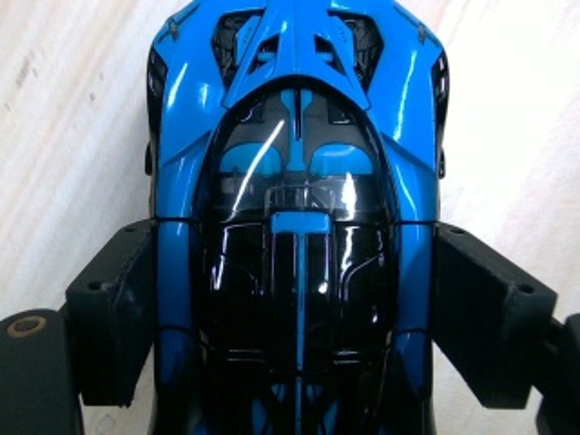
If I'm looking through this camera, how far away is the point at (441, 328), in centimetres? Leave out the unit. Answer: 8.3
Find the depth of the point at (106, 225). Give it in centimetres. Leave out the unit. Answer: 12.6
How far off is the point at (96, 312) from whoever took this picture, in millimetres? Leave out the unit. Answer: 59
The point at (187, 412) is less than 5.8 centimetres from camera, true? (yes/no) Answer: No
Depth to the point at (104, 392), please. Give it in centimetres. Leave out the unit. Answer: 6.4
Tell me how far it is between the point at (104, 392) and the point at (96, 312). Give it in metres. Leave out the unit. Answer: 0.016
